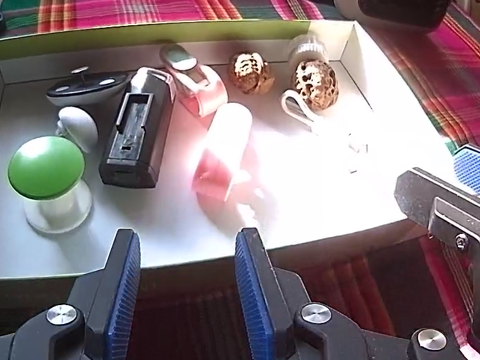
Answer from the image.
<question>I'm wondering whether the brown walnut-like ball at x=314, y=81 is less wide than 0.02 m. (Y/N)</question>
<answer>N</answer>
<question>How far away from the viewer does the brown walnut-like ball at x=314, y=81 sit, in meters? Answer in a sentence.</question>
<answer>The range from the camera to the brown walnut-like ball at x=314, y=81 is 0.216 m.</answer>
